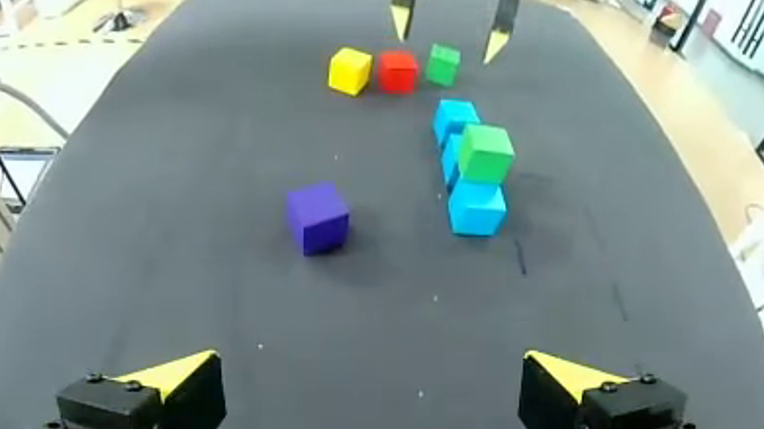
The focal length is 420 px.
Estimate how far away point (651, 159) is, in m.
0.419
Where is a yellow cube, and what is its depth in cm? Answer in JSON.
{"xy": [349, 65], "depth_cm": 35.9}
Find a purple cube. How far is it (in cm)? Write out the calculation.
Location: (316, 208)
Endpoints: (308, 186), (329, 249)
Span in pixels = sqrt((329 - 308)^2 + (249 - 186)^2) = 66 px
Real span: about 4.2 cm
Depth = focal length * real span / span in pixels = 420 * 4.2 / 66 = 26.7 cm
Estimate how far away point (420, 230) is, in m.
0.290
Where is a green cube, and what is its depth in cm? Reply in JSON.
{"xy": [484, 159], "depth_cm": 26.9}
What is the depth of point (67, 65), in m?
1.555
